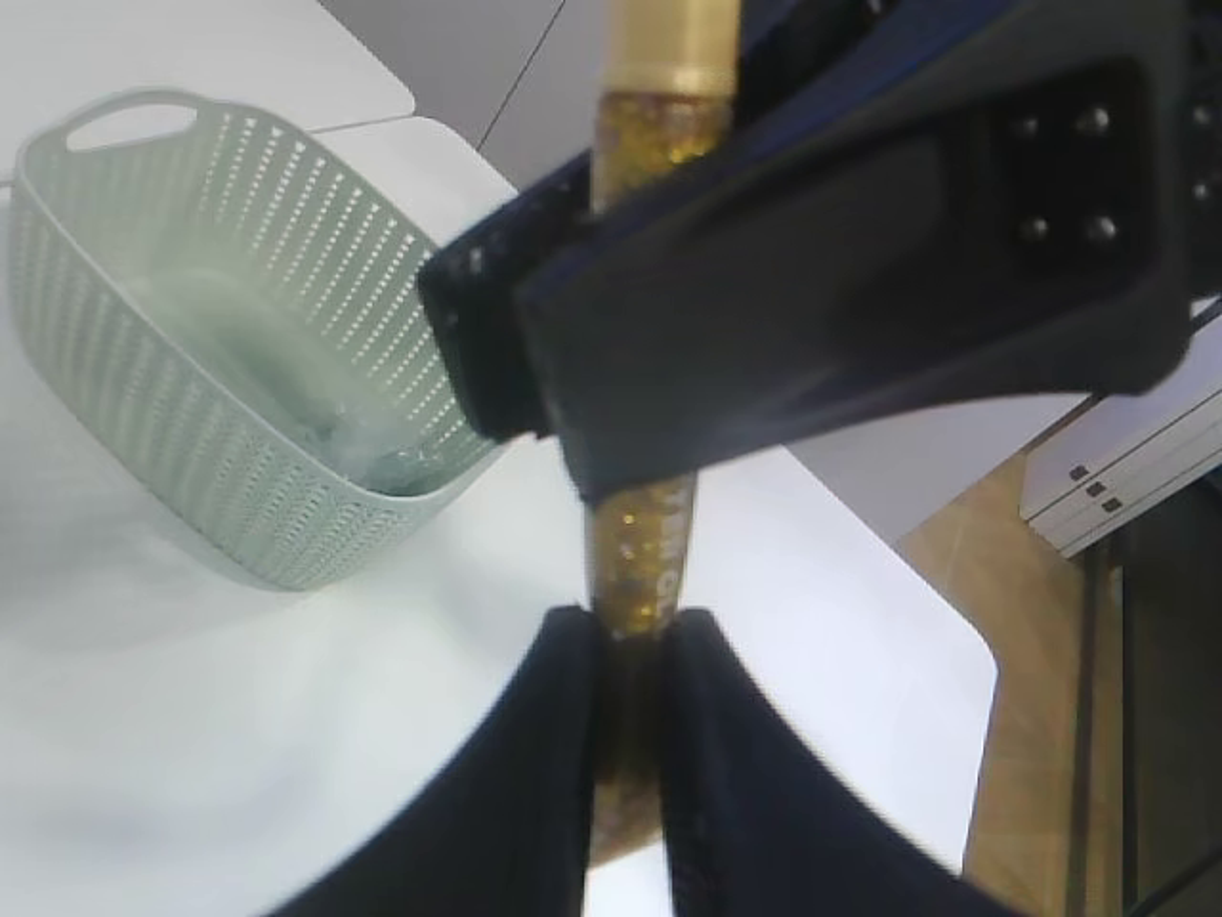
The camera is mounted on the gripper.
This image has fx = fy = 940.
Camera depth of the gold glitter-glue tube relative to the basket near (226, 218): closer.
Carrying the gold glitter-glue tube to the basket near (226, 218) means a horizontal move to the left in the frame.
